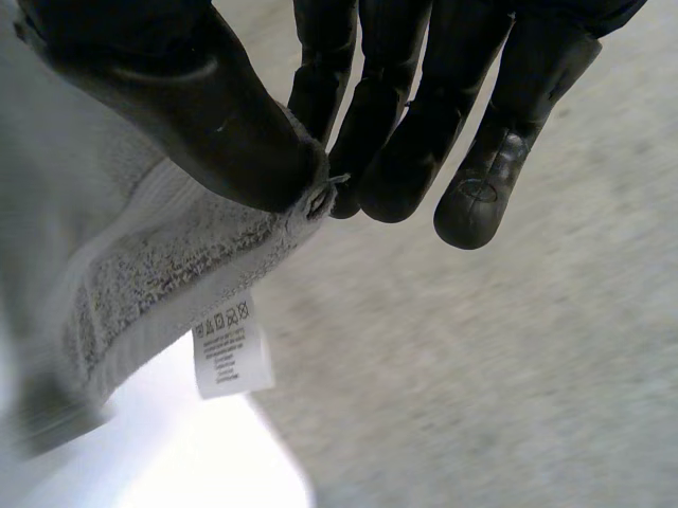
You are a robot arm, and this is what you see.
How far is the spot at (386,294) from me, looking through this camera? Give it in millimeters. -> Approx. 604mm.
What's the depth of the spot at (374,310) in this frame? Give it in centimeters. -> Approx. 61.0cm.
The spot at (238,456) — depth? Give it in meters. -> Approx. 0.556m.
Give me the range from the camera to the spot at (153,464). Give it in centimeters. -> Approx. 43.6cm.
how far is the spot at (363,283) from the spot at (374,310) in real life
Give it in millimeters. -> Approx. 44mm.
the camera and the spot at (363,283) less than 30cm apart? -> No.
